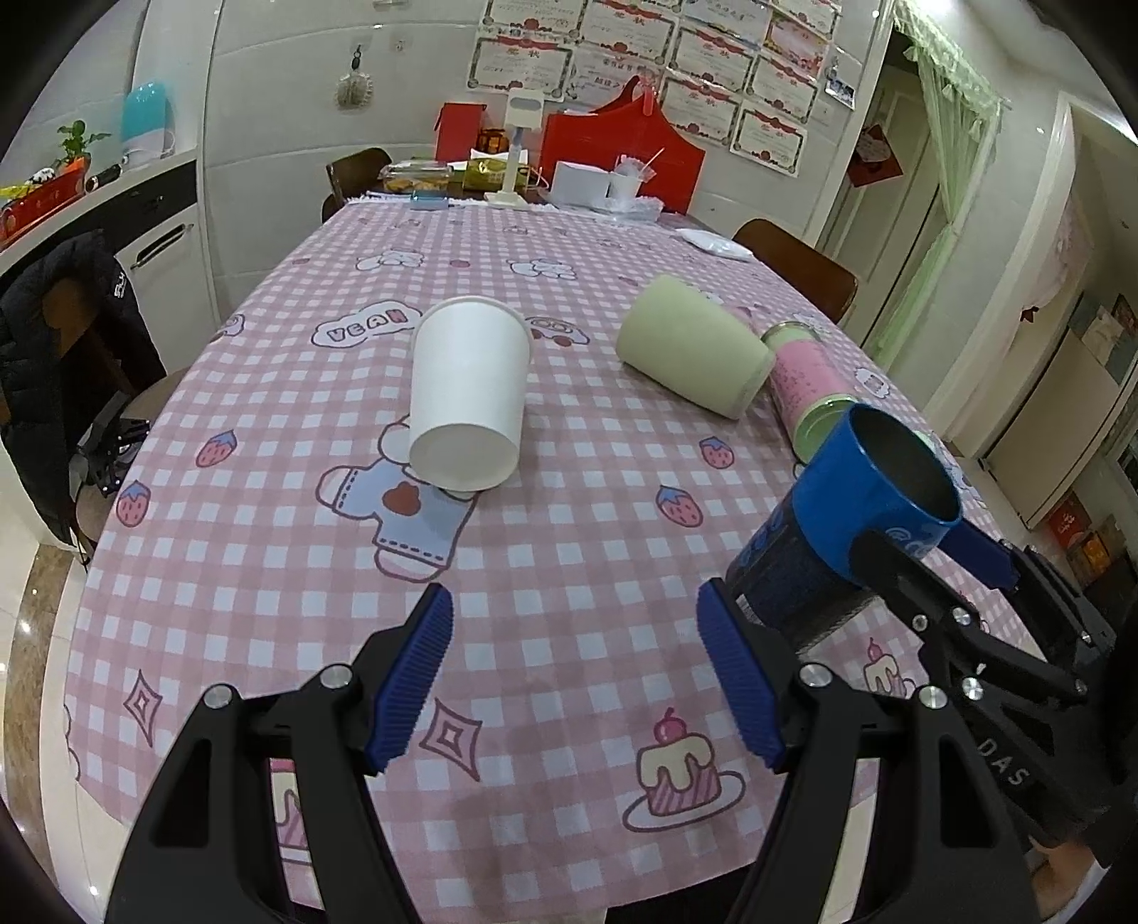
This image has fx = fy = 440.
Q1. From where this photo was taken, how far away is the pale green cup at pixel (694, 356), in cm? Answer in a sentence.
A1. The pale green cup at pixel (694, 356) lies at roughly 28.3 cm from the camera.

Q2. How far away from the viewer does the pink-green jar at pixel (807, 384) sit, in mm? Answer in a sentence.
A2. Measured from the camera, the pink-green jar at pixel (807, 384) is 289 mm away.

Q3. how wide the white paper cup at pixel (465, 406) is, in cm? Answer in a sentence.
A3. To grasp the white paper cup at pixel (465, 406), the gripper must open about 5.7 cm.

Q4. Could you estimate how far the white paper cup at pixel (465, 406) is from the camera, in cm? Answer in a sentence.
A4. The white paper cup at pixel (465, 406) has a depth from the camera of 18.7 cm.

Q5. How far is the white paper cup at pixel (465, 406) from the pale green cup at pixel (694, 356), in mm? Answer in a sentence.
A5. The actual distance between the white paper cup at pixel (465, 406) and the pale green cup at pixel (694, 356) is close to 169 mm.

